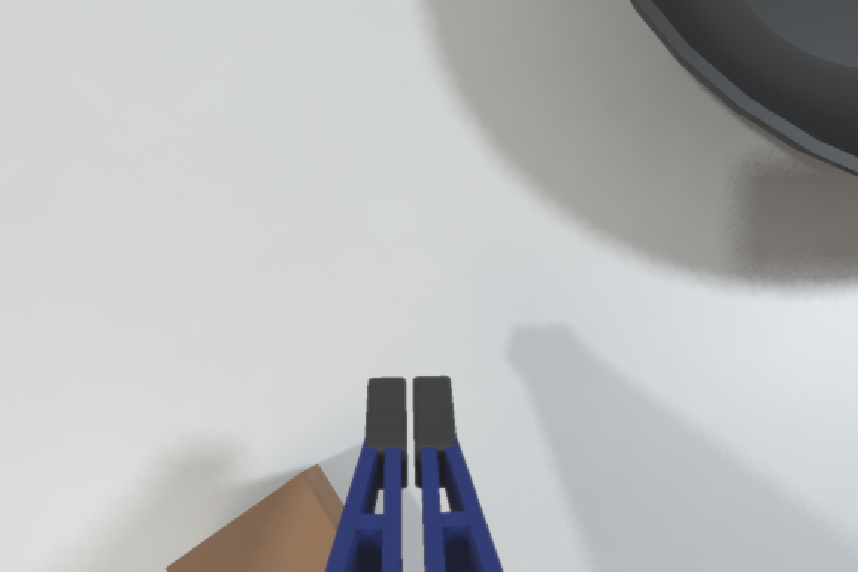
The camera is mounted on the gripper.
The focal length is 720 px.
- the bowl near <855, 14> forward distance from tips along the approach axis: 11.6 cm
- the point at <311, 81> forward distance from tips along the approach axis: 10.7 cm
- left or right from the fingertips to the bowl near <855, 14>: right
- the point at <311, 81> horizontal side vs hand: left
